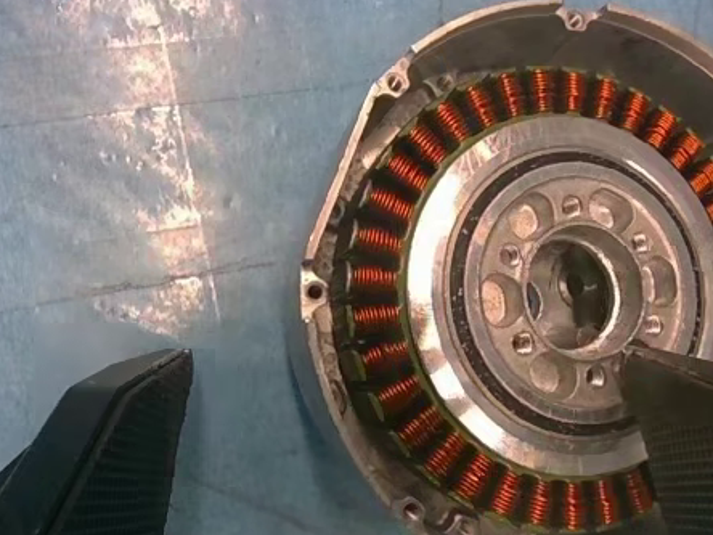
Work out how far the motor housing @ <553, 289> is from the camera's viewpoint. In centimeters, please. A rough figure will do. About 12 centimeters from the camera.
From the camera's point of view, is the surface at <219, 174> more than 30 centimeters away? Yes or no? No
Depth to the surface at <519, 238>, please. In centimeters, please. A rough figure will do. I'd say 11 centimeters.
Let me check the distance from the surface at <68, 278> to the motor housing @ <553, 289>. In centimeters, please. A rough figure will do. About 9 centimeters.
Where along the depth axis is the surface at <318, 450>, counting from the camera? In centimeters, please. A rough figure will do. Depth: 11 centimeters.
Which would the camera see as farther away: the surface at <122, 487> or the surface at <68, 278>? I'd go with the surface at <68, 278>.
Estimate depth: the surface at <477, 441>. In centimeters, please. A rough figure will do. It's about 10 centimeters away.
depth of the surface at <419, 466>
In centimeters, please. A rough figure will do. 10 centimeters or so.
